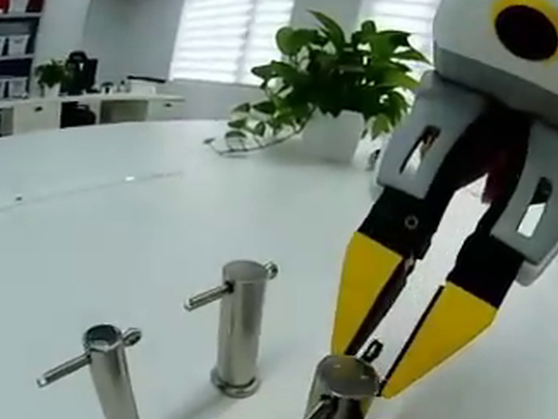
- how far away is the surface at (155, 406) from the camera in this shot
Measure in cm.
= 14.6
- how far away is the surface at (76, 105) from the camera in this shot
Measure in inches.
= 133.0
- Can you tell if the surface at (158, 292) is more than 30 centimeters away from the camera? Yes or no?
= no
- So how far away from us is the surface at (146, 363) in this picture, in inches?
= 6.8
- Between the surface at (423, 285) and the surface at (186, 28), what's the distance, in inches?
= 176.6
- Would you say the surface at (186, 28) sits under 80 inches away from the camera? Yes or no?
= no
